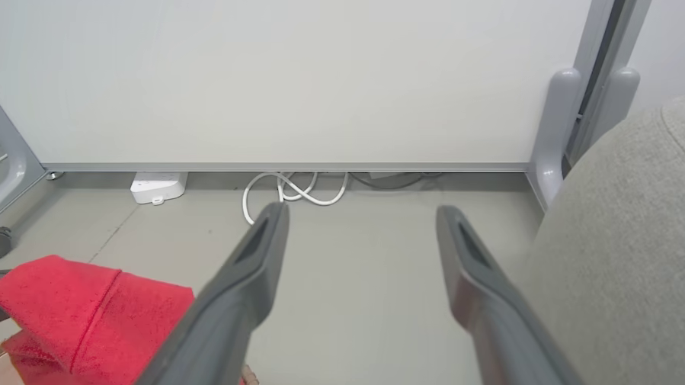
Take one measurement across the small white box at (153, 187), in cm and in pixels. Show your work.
Actual span ≈ 9.8 cm
Edges: (131, 187), (184, 188)
Apparent span = √((184 - 131)² + (188 - 187)²) = 53 px
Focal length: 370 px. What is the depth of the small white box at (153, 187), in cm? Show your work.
Distance = focal length · actual span / apparent span = 370 · 9.8 / 53 = 68.4 cm
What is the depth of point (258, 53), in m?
0.54
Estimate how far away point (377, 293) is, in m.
0.55
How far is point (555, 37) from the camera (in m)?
0.49
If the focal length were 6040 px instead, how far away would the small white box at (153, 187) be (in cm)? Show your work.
Distance = focal length · actual span / apparent span = 6040 · 9.8 / 53 = 1116.8 cm
